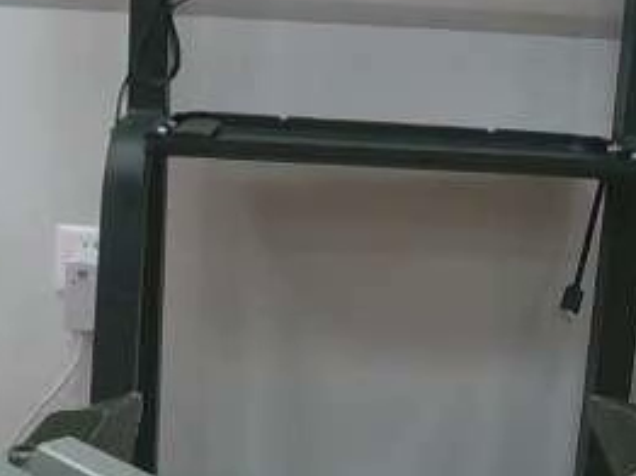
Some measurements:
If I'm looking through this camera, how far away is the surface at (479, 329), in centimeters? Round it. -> 115 cm.
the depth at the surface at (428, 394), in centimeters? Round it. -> 117 cm.
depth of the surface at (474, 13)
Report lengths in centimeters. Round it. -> 107 cm.
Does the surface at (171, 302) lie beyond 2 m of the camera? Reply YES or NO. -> NO.
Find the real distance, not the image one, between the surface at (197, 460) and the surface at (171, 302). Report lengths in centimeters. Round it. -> 21 cm.
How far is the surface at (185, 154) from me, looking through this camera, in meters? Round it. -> 0.82 m.
